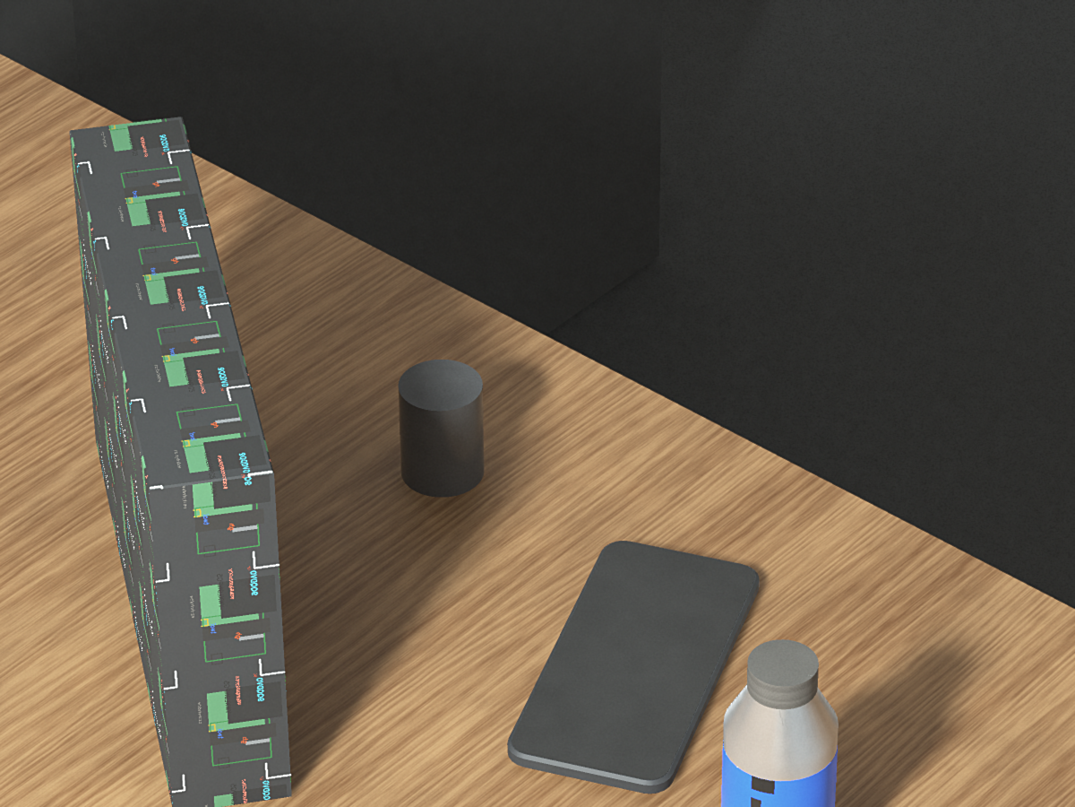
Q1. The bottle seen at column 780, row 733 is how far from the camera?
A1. 190 cm from the camera.

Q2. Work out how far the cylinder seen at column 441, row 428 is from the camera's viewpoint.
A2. The depth is 214 cm.

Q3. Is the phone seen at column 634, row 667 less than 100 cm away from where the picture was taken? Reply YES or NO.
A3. NO.

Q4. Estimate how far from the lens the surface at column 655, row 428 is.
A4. I'd say 221 cm.

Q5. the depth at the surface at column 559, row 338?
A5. Approximately 381 cm.

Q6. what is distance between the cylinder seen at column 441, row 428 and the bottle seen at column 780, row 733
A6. ~31 cm

